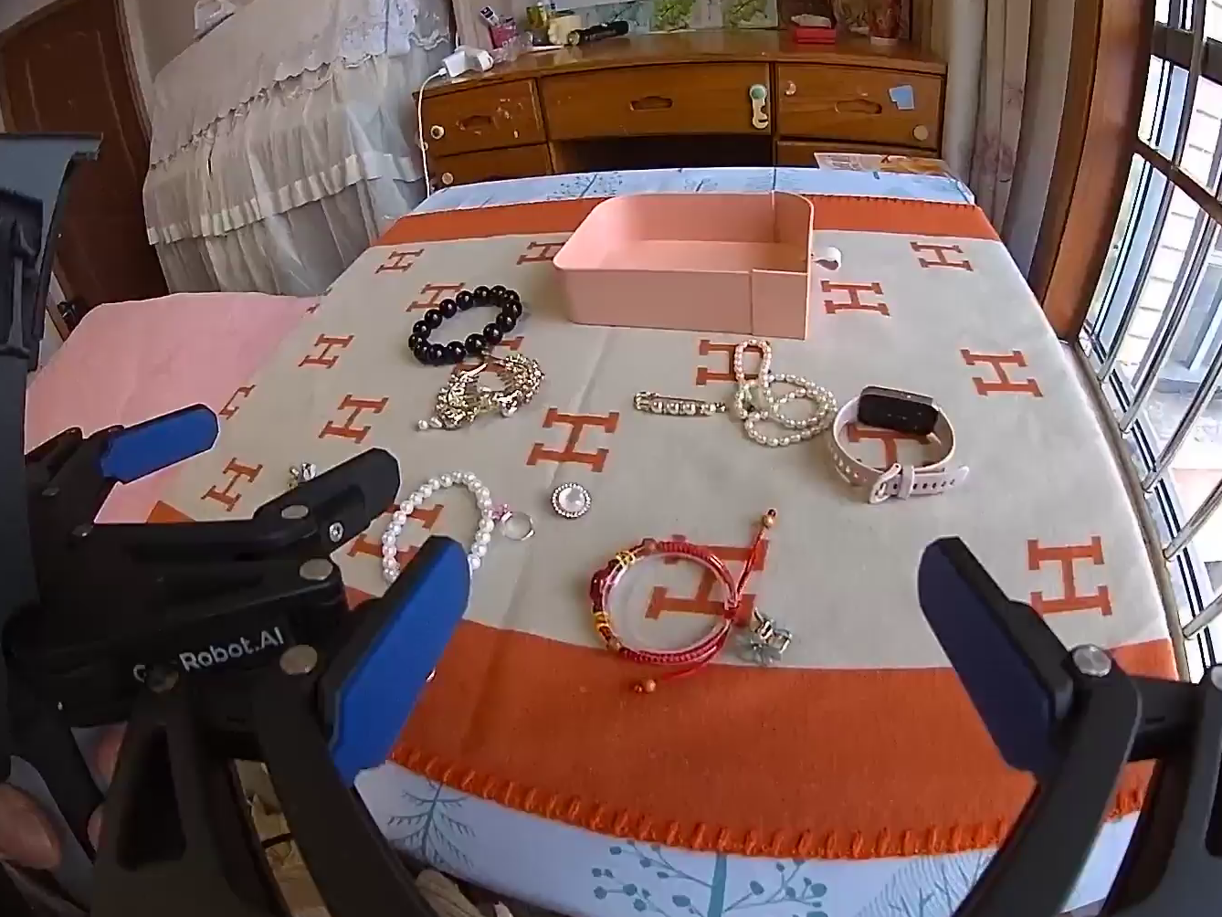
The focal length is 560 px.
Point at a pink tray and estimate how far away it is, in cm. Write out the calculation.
Pixel: (700, 239)
Opposite edges: (557, 254), (809, 266)
Size in the image = √((809 − 557)² + (266 − 254)²) = 252 px
Physical size ≈ 19.1 cm
Distance = focal length × physical size ÷ size in the image = 560 × 19.1 ÷ 252 = 42.4 cm
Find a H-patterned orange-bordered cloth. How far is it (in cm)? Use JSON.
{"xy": [857, 747], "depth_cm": 17.4}
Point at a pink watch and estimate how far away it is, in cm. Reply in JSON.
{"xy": [902, 479], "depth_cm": 25.7}
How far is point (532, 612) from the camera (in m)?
0.231
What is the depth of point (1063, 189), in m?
0.732
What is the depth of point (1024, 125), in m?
0.842
